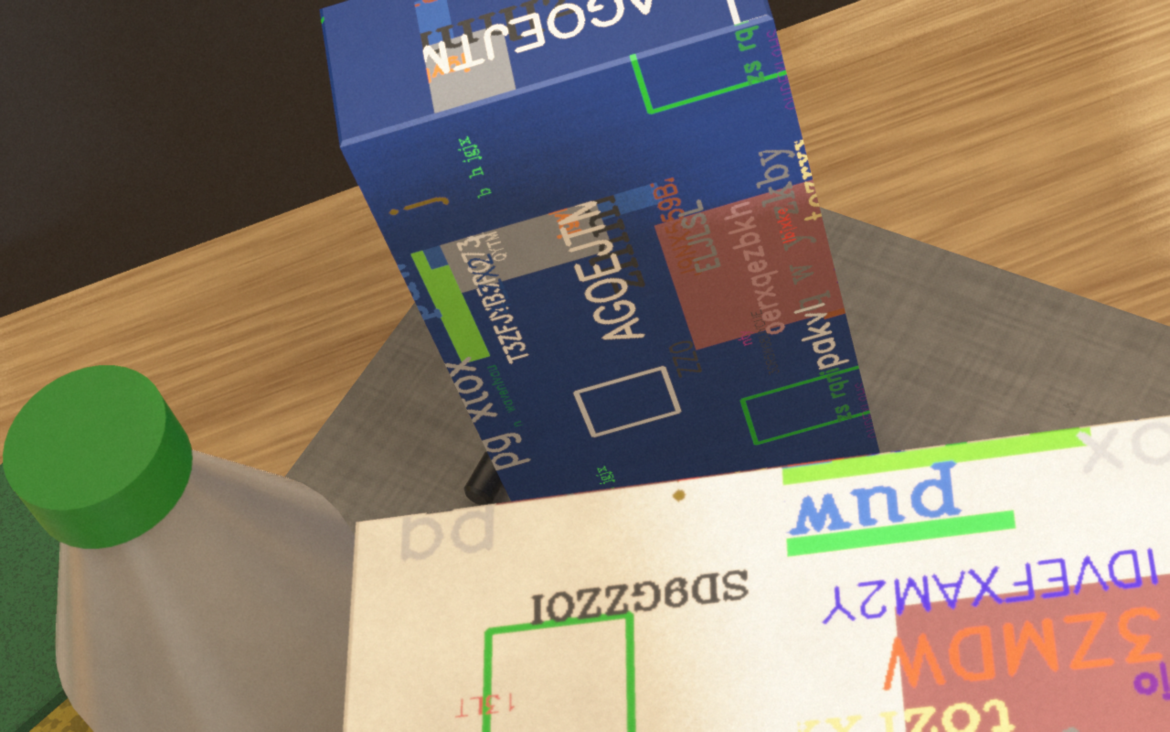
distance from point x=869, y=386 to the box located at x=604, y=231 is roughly 14.8 centimeters
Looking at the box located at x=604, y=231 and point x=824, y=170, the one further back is point x=824, y=170.
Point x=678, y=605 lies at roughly 32.4 centimeters from the camera.
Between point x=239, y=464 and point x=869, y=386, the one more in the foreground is point x=239, y=464.
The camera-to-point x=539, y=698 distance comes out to 32.1 centimeters.
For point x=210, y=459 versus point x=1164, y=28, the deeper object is point x=1164, y=28.
